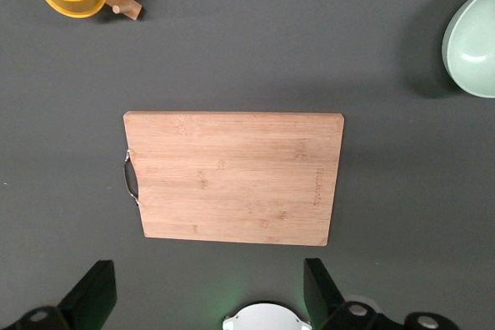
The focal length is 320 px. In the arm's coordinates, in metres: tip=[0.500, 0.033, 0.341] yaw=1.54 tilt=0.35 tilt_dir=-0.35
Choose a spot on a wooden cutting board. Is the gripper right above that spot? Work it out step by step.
Wooden cutting board: pixel (223, 177)
Spot straight below the gripper: (249, 103)
Error right in the image ≈ -0.041 m
Error up in the image ≈ -0.119 m
Image right, in the arm's axes = (cos(yaw), sin(yaw)) = (cos(1.54), sin(1.54)) = (0.031, 1.000)
Image up, in the arm's axes = (-sin(yaw), cos(yaw)) = (-1.000, 0.031)
Move = error right × image right + error up × image up = -0.041 × (0.031, 1.000) + (-0.119) × (-1.000, 0.031) = (0.118, -0.045) m
New position = tip + move = (0.500, 0.033) + (0.118, -0.045) = (0.618, -0.012) m
Length of the move = √(0.118² + (-0.045)²) = 0.126 m
Lined up (within 0.02 m)? 0.126 ≥ 0.02, so no
